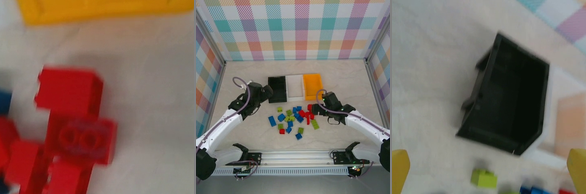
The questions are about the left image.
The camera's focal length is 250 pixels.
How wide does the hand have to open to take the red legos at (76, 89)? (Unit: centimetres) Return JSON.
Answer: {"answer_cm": 3.0}
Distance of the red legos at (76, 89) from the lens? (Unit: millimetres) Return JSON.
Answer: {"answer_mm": 167}
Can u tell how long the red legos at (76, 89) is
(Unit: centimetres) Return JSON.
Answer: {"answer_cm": 4.6}
